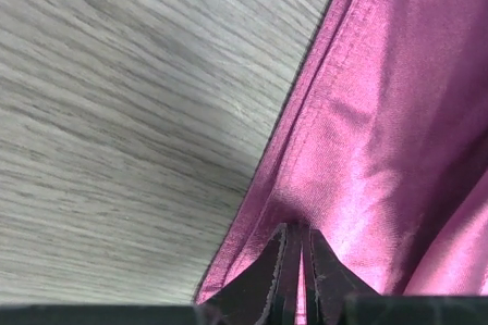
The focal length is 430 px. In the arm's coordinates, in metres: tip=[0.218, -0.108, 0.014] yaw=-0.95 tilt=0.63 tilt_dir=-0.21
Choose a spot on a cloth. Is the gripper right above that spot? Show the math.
Cloth: at (463, 139)
Going straight down, the gripper lands at: (293, 231)
Gap right in the image ~ 0.077 m
Gap up in the image ~ 0.023 m
Image right, in the arm's axes = (cos(yaw), sin(yaw)) = (cos(-0.95), sin(-0.95)) = (0.582, -0.813)
Image up, in the arm's axes = (-sin(yaw), cos(yaw)) = (0.813, 0.582)
Move = gap right * image right + gap up * image up = 0.077 * (0.582, -0.813) + 0.023 * (0.813, 0.582) = (0.064, -0.049) m
Goal = tip + move = (0.218, -0.108) + (0.064, -0.049) = (0.282, -0.157) m
Length of the move = sqrt(0.064**2 + (-0.049)**2) = 0.081 m
Lined up (within 0.02 m)? 0.081 >= 0.02, so no
